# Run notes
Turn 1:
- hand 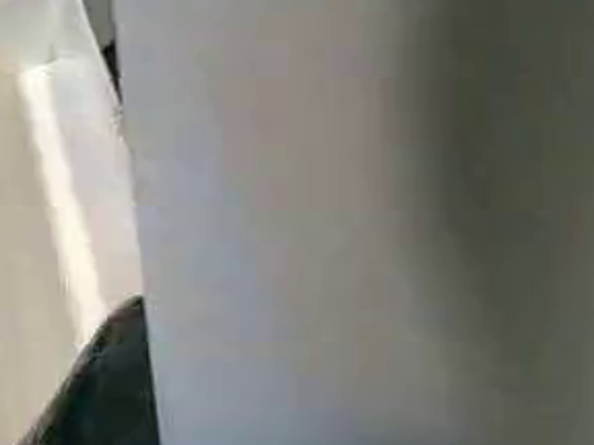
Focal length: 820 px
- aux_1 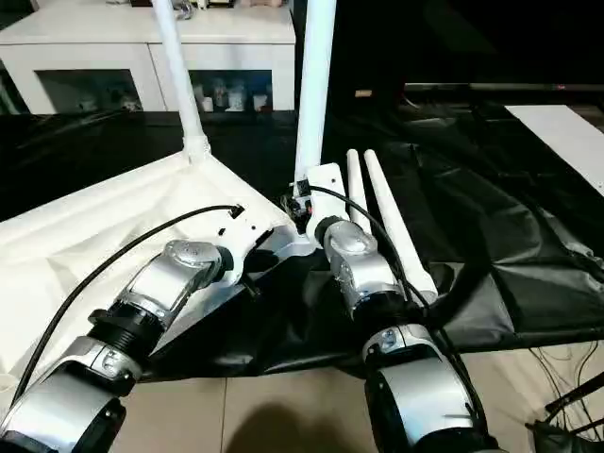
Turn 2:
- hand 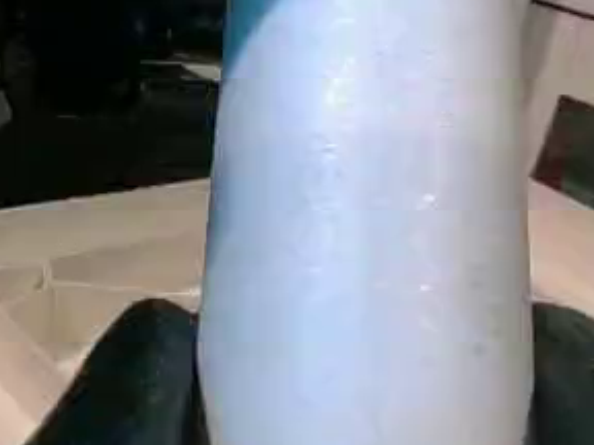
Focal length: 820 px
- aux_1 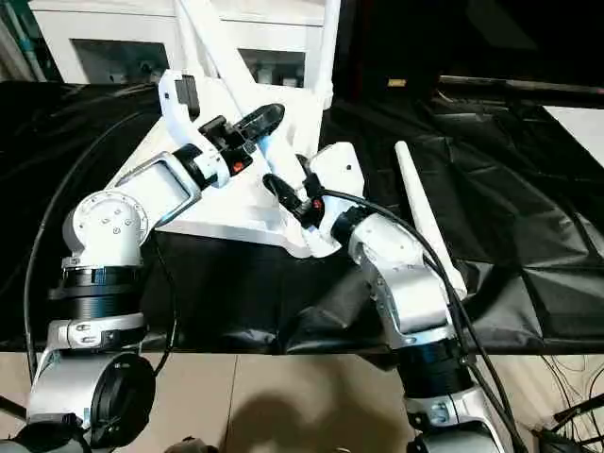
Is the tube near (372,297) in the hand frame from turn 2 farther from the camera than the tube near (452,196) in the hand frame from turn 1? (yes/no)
Yes.

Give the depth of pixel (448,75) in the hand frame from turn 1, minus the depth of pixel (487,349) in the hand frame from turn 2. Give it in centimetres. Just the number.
-4.0

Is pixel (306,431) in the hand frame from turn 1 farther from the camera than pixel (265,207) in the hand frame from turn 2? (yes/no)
No.

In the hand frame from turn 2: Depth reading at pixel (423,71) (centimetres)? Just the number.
9.7

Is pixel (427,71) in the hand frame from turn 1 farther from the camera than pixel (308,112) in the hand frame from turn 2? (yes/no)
No.

